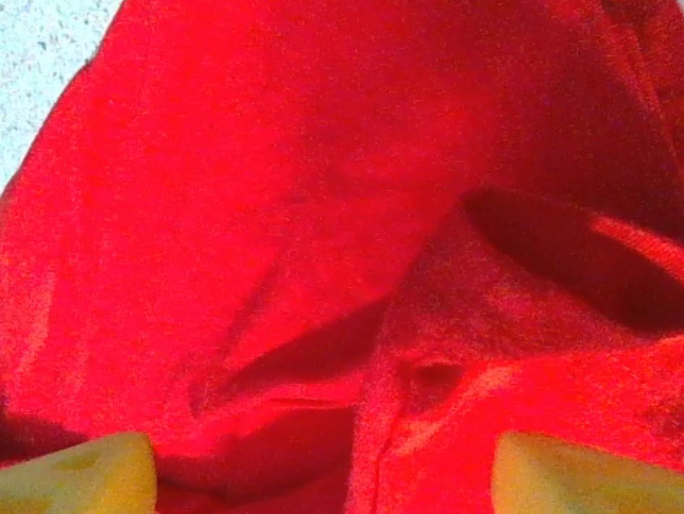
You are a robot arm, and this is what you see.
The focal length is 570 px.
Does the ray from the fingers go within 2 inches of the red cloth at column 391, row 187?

Yes

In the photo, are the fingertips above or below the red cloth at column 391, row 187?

Below

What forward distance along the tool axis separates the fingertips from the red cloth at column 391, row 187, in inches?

2.4

